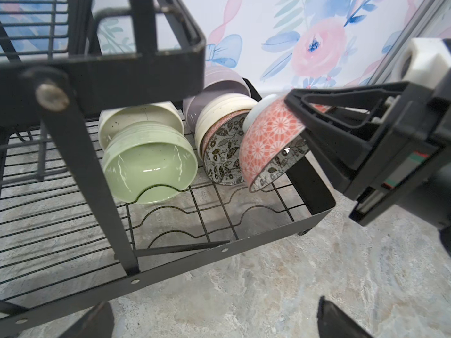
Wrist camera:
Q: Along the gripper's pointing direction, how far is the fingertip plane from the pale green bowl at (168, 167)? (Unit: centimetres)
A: I'd say 22.0 centimetres.
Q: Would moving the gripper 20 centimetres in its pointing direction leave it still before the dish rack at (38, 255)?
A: Nope.
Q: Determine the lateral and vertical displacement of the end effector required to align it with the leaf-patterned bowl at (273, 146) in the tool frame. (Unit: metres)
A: The gripper should go 0.048 metres to the right and 0.035 metres up.
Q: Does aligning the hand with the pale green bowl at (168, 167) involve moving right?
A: Nope.
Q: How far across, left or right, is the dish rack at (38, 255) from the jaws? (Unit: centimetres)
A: Just about 21.9 centimetres to the left.
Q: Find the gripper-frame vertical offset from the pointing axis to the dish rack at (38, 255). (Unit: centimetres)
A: In the end effector's frame, the vertical correction needed to align with the dish rack at (38, 255) is 10.0 centimetres down.
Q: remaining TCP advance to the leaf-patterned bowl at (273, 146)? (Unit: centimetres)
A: I'd say 11.5 centimetres.
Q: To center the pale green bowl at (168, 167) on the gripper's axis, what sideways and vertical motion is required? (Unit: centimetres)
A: The alignment correction needed for the pale green bowl at (168, 167) in the tool frame is 6.8 centimetres to the left and 2.5 centimetres down.
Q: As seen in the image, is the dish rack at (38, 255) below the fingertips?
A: Nope.
